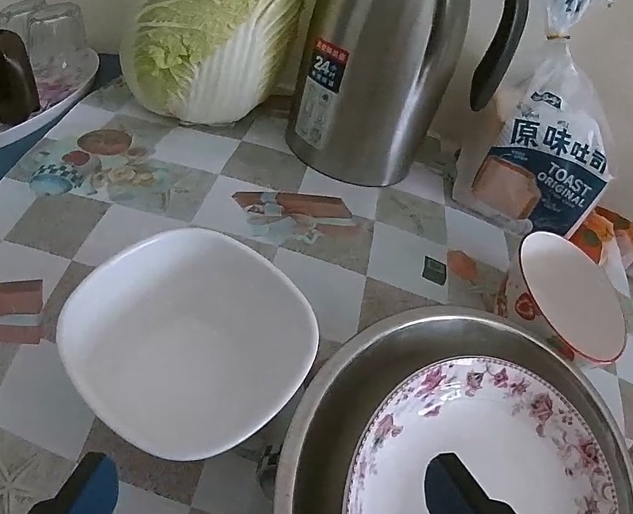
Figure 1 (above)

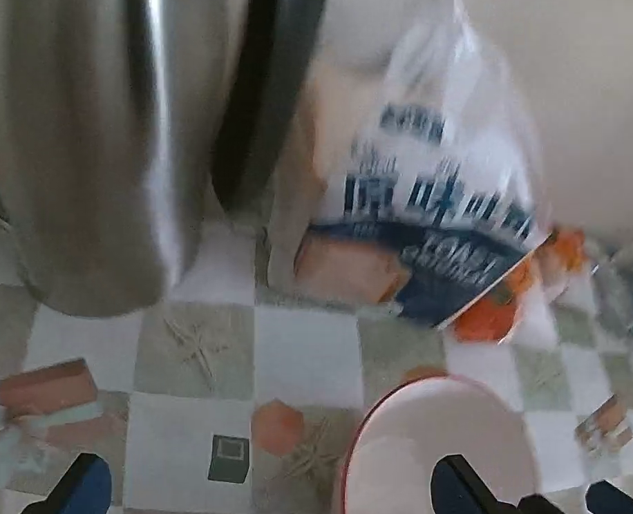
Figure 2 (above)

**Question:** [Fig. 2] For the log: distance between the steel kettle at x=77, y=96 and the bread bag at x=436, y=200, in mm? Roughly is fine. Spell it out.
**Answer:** one hundred fifty-one millimetres

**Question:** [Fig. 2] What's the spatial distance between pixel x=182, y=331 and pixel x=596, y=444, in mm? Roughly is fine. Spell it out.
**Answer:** three hundred forty-six millimetres

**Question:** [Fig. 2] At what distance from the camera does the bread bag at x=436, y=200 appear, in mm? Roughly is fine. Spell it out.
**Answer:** one hundred eighty-four millimetres

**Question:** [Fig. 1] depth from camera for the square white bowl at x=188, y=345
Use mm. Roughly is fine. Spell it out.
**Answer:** two hundred thirty-nine millimetres

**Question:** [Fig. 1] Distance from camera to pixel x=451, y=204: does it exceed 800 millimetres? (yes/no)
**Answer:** no

